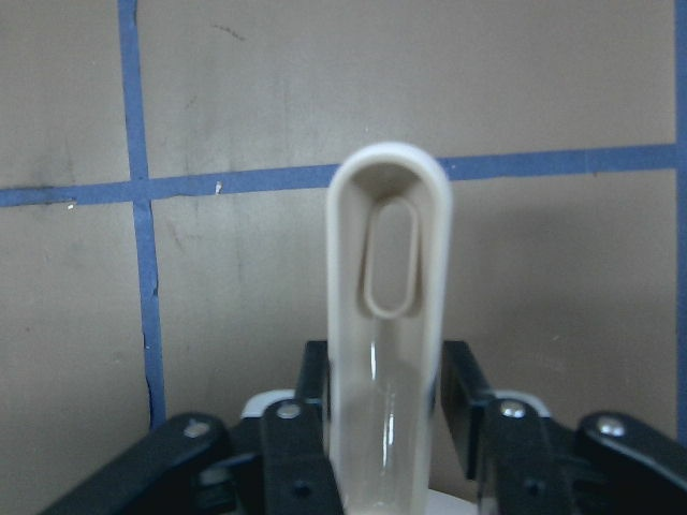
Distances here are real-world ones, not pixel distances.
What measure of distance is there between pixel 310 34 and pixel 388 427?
168 millimetres

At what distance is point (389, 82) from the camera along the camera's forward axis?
0.708 feet

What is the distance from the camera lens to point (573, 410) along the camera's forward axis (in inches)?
8.17

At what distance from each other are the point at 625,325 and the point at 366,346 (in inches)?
4.60

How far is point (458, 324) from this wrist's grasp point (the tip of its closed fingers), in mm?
67

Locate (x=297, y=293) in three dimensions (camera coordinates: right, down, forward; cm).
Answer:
(-2.5, 1.8, 23.1)

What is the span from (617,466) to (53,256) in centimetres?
26.5

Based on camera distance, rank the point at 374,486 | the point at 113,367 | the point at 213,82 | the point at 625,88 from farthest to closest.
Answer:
the point at 113,367 > the point at 213,82 > the point at 625,88 > the point at 374,486

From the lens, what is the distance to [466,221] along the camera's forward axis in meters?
0.212

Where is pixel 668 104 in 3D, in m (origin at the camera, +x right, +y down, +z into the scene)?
(0.122, -0.058, 0.193)

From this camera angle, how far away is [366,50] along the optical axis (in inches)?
8.55

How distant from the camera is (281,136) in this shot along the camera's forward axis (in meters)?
0.228

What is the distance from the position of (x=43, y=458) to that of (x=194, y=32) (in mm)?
235

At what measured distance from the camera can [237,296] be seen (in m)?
0.238

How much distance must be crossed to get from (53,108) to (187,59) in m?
0.078

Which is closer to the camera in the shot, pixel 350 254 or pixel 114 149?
pixel 350 254

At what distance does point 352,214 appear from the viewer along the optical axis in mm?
137

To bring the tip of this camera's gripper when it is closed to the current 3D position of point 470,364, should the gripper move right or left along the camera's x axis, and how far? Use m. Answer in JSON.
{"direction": "right", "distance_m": 0.021}

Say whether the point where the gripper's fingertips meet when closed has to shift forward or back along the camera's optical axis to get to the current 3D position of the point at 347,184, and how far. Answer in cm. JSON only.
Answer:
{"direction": "back", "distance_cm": 2.9}

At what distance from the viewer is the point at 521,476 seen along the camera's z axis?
0.260ft

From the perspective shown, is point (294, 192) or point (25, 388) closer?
point (294, 192)

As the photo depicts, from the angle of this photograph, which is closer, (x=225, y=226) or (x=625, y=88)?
(x=625, y=88)

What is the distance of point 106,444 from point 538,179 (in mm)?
247

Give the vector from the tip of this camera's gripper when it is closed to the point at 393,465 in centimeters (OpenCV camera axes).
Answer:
(0.2, 2.8, 0.0)

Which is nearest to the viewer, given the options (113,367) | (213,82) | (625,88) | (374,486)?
(374,486)

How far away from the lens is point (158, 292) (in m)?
0.247

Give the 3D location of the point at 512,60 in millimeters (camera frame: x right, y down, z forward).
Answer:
(65, -79, 204)
